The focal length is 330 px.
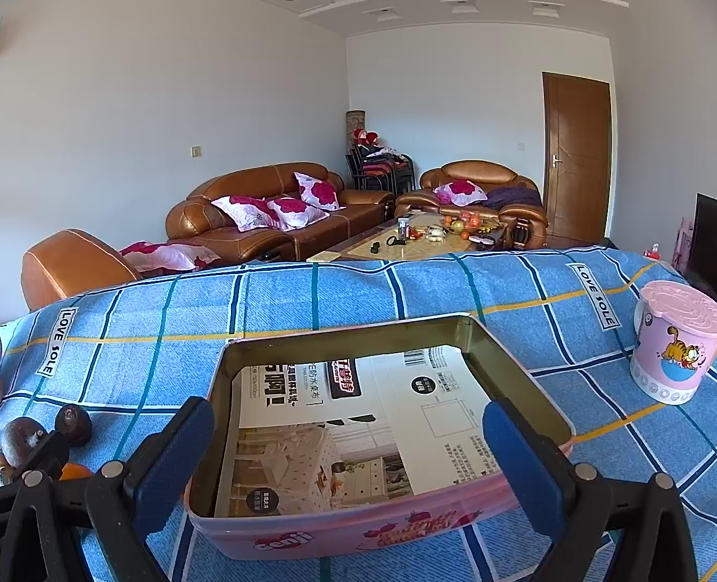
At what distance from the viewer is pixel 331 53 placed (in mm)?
3529

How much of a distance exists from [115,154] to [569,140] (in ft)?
15.096

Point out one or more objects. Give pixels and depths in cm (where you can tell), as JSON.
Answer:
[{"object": "pink tin box", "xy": [343, 524], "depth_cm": 11.3}, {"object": "pink cartoon cup", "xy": [673, 342]}]

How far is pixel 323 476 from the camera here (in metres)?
0.174

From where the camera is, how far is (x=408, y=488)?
16.3 cm

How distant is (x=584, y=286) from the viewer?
0.306 m

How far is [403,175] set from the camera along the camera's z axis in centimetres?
383.9

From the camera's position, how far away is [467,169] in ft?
11.345

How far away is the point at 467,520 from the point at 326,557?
76 mm

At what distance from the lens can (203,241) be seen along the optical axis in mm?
1916

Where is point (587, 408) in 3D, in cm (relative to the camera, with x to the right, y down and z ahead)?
(18.4, 9.1, 20.2)

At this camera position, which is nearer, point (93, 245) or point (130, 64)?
point (93, 245)

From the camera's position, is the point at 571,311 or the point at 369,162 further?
the point at 369,162

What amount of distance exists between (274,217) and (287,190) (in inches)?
27.09

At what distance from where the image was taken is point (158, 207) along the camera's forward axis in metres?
2.108

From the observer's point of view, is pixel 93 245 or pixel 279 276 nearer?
pixel 279 276

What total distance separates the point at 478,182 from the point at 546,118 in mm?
1347

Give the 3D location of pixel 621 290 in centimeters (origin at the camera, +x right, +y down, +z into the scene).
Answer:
(32.9, -0.5, 31.0)
